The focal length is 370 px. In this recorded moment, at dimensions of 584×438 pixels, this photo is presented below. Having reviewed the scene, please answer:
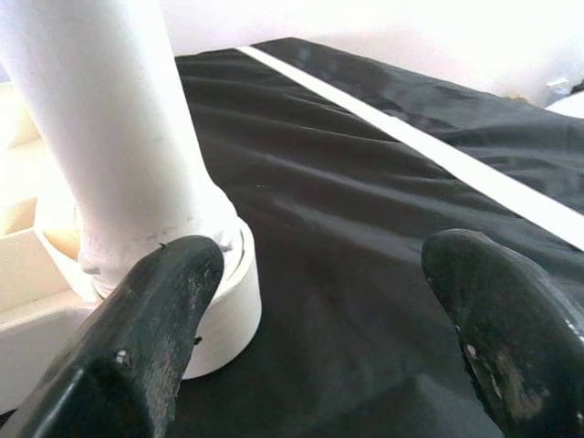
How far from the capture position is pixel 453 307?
87 millimetres

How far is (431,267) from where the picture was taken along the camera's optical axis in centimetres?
9.8

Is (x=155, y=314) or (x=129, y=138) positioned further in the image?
(x=129, y=138)

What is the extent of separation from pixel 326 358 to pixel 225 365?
4.7cm

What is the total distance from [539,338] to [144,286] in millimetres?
70

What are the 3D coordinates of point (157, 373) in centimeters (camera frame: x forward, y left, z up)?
(6.6, 2.4, -2.8)

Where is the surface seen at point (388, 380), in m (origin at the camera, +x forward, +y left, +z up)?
(0.162, -0.043, -0.073)

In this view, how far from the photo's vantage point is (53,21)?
83mm

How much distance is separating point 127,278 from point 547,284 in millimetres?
80

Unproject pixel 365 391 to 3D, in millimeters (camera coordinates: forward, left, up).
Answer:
(159, -32, -76)

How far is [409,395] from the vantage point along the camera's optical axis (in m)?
0.155

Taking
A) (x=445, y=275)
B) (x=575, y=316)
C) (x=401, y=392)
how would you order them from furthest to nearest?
1. (x=401, y=392)
2. (x=445, y=275)
3. (x=575, y=316)

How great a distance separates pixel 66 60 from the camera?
0.087 meters

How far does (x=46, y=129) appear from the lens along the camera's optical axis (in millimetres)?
98

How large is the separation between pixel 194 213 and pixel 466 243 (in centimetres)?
8.3

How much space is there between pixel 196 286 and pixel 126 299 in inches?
0.80

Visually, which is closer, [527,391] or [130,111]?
[527,391]

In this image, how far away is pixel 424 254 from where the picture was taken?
0.104 metres

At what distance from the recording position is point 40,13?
0.081 metres

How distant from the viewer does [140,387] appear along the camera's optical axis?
6.1 cm

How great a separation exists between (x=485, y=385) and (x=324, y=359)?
106 mm

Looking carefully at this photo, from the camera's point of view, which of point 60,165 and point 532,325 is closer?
point 532,325

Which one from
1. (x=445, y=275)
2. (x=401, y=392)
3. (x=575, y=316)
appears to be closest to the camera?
(x=575, y=316)
